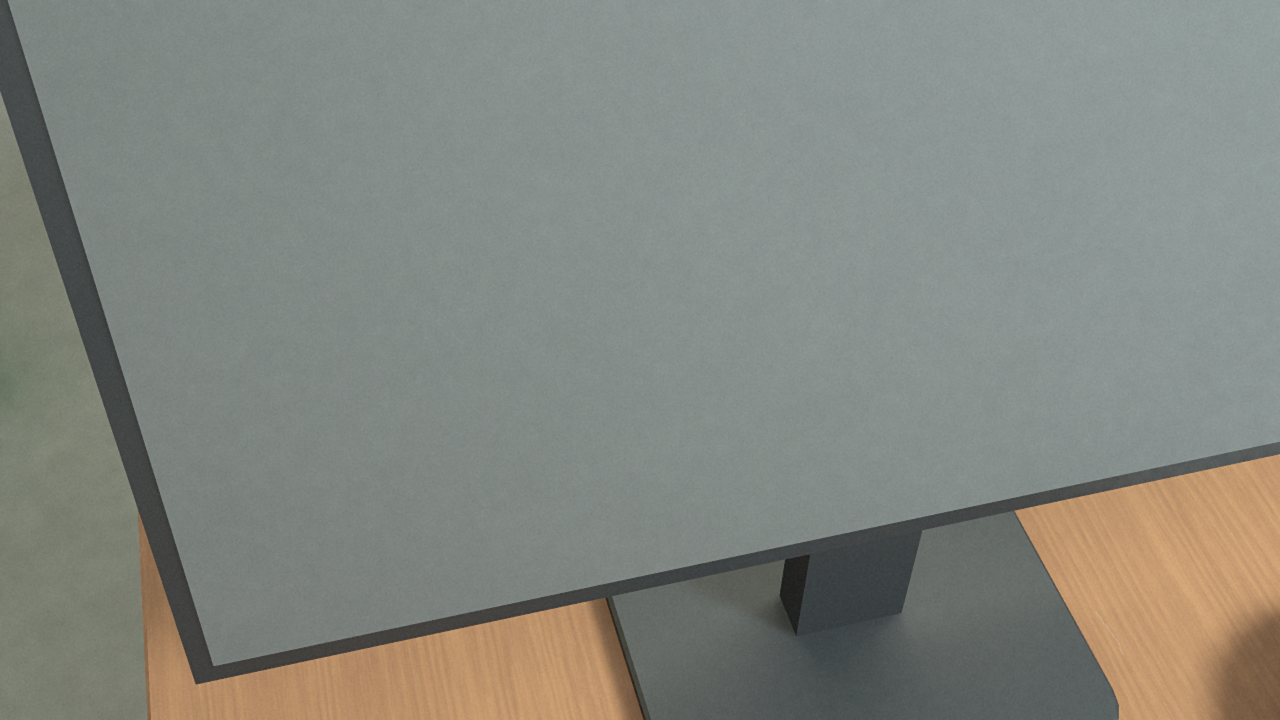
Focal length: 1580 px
When you look at this picture and think about how far things are from the camera, which would you say is nearer, pixel (x=198, y=444) or pixel (x=1235, y=589)? pixel (x=198, y=444)
When you look at this picture and think about how far things are from the camera, which would you say is nearer, pixel (x=1011, y=11) or pixel (x=59, y=368)? pixel (x=1011, y=11)
When you look at this picture and think about how far things are from the camera, which would you say is nearer, pixel (x=286, y=673) or pixel (x=595, y=207)? pixel (x=595, y=207)
Estimate the distance between the camera and pixel (x=940, y=565). 79.6 centimeters
How much distance lies between pixel (x=286, y=673) and pixel (x=59, y=368), point to point? 132.8 centimeters
